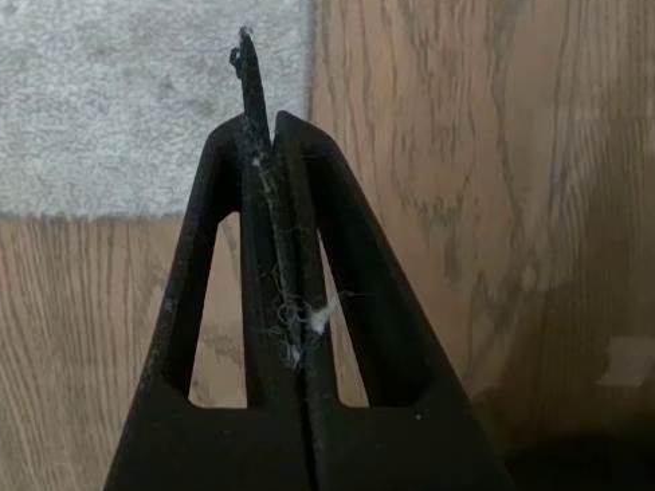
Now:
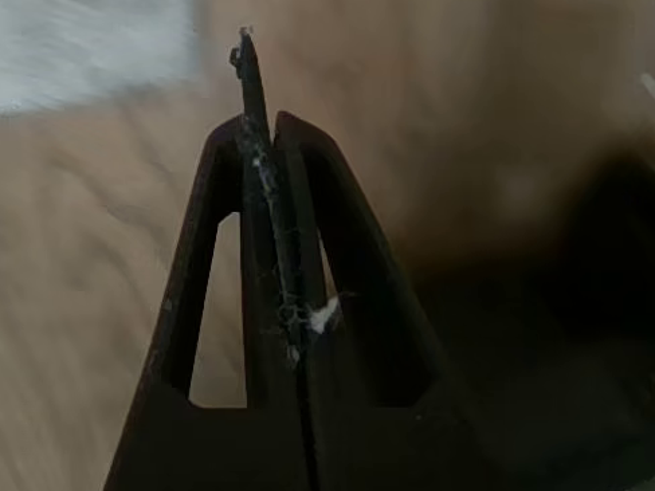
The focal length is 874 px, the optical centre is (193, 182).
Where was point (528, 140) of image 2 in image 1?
[637, 304]
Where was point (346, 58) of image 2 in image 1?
[450, 197]
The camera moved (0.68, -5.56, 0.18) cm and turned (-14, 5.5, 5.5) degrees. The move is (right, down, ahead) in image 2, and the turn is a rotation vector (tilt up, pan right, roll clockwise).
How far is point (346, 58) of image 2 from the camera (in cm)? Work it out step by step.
In image 1: (450, 197)
Lens distortion: small
With the camera's turn undone = (450, 197) rotated by (14, -5.5, -5.5) degrees = (357, -39)
Parallax in y = -39 - 58 = -97 px
Pixels from centre = -39 - 182 = -221 px
Depth = (focal length * move down - pixels from centre * move ahead) / parallax = (874 * (-5.56) - (-221) * 0.18) / (-97) = (-4859.44 - (-39.78)) / (-97) = -4819.66 / (-97) = 49.7 cm
